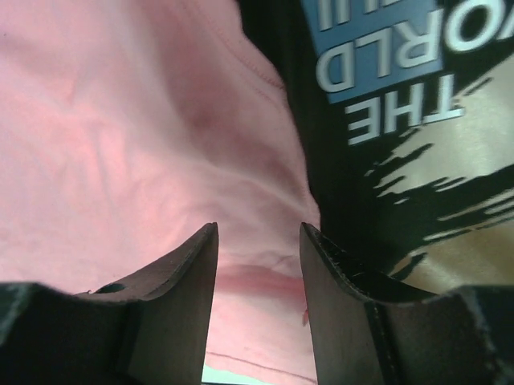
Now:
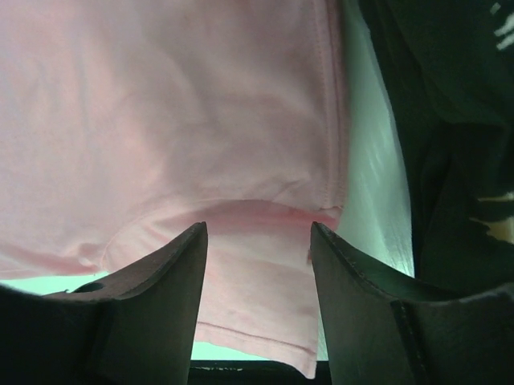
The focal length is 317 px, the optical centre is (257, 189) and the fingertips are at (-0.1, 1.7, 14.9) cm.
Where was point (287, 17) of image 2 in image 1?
[265, 136]
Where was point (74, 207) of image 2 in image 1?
[104, 260]
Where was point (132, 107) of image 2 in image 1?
[146, 189]
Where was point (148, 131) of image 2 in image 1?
[162, 207]
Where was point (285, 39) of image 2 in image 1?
[266, 152]
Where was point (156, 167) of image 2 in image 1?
[170, 234]
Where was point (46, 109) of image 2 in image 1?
[75, 186]
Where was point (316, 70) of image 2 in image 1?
[295, 176]
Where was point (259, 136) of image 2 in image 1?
[255, 220]
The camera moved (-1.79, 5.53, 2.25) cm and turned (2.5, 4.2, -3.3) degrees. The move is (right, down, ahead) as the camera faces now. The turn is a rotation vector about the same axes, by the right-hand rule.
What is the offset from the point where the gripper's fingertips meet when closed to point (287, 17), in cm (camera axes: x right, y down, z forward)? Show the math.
In image 1: (265, 136)
Lens distortion: small
With the camera's turn undone = (265, 136) rotated by (-2.5, -4.2, 3.3) degrees = (244, 150)
Parallax in y = 150 - 17 = 133 px
Pixels from centre = 150 - 189 = -39 px
Depth = (focal length × move down - pixels from centre × move ahead) / parallax = (317 × 5.53 - (-39) × 2.25) / 133 = (1753.01 - (-87.75)) / 133 = 1840.76 / 133 = 13.8 cm
Right of the camera = (x - centre x) × depth / focal length = (287 - 257) × 13.8 / 317 = 1.3 cm
Down from the camera = (y - centre y) × depth / focal length = (17 - 189) × 13.8 / 317 = -7.5 cm
From the fingertips = (right, down, depth) - fingertips = (1.3, -7.5, 13.8) - (-0.1, 1.7, 14.9) = (1.4, -9.2, -1.1) cm
Between the fingers? no
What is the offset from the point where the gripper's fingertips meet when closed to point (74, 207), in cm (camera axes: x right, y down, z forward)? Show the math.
In image 1: (104, 260)
Lens distortion: small
With the camera's turn undone = (104, 260) rotated by (-2.5, -4.2, 3.3) degrees = (68, 268)
Parallax in y = 268 - 207 = 61 px
Pixels from centre = 268 - 189 = 79 px
Depth = (focal length × move down - pixels from centre × move ahead) / parallax = (317 × 5.53 - 79 × 2.25) / 61 = (1753.01 - 177.75) / 61 = 1575.26 / 61 = 25.8 cm
Right of the camera = (x - centre x) × depth / focal length = (74 - 257) × 25.8 / 317 = -14.9 cm
Down from the camera = (y - centre y) × depth / focal length = (207 - 189) × 25.8 / 317 = 1.5 cm
From the fingertips = (right, down, depth) - fingertips = (-14.9, 1.5, 25.8) - (-0.1, 1.7, 14.9) = (-14.8, -0.2, 10.9) cm
Between the fingers? no
